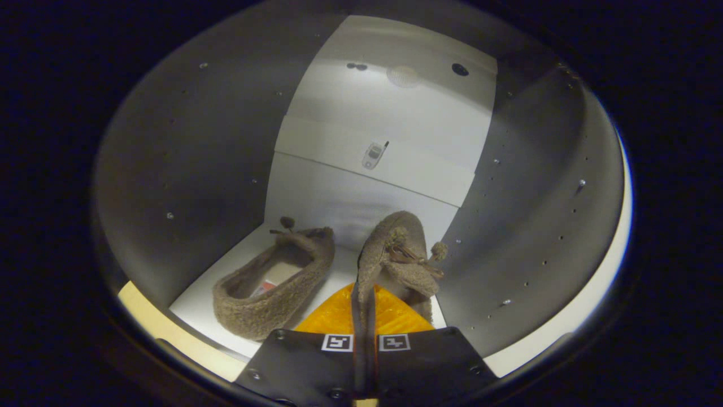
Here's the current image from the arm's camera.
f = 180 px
distance between point (362, 221) and point (217, 260) (metres) = 0.23
closest between point (470, 95) and point (217, 260) = point (217, 260)
point (288, 88) depth (from camera) (metres) = 0.20
distance between point (470, 95) and point (482, 128) (metres) = 0.08
range to point (338, 81) (metres) = 0.22
camera depth of point (482, 128) (metres) = 0.25
